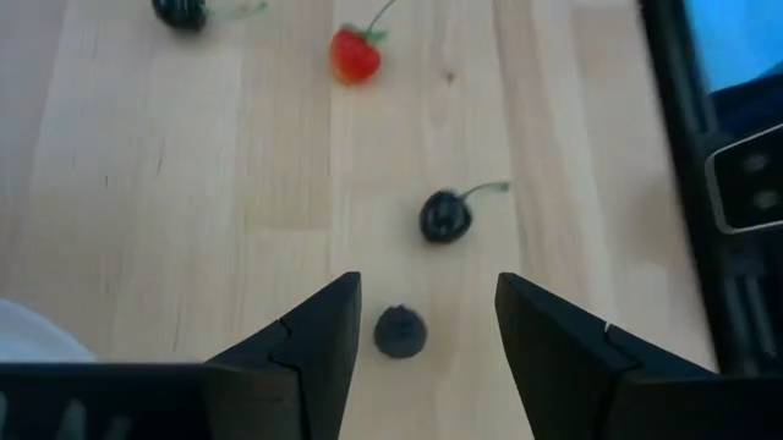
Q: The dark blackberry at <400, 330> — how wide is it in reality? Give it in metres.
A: Best guess: 0.023 m.
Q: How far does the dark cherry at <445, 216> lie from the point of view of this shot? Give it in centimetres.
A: The dark cherry at <445, 216> sits about 18.1 cm away.
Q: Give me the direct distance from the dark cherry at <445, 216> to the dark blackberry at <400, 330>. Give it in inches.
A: It comes to 2.1 in.
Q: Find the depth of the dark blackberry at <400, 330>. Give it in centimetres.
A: The camera is 17.2 cm from the dark blackberry at <400, 330>.
